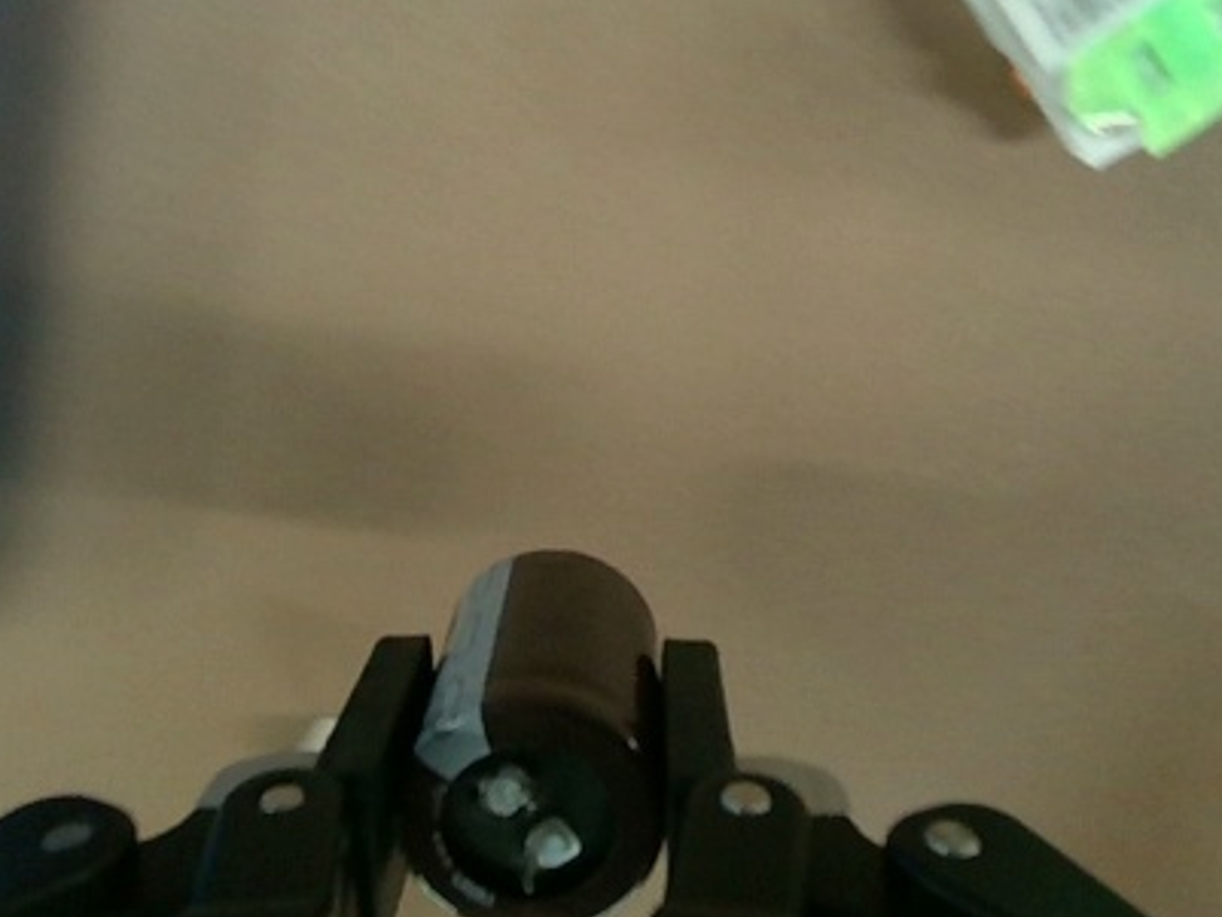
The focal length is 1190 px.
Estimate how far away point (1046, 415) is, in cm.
21.7
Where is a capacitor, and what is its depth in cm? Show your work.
Position in the image: (534, 778)
Opposite edges: (419, 741), (656, 741)
Size in the image = 656 - 419 = 237 px
Physical size ≈ 2.7 cm
Depth = focal length * physical size / size in the image = 1190 * 2.7 / 237 = 13.6 cm
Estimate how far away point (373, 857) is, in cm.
12.6
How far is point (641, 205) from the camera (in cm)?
20.6
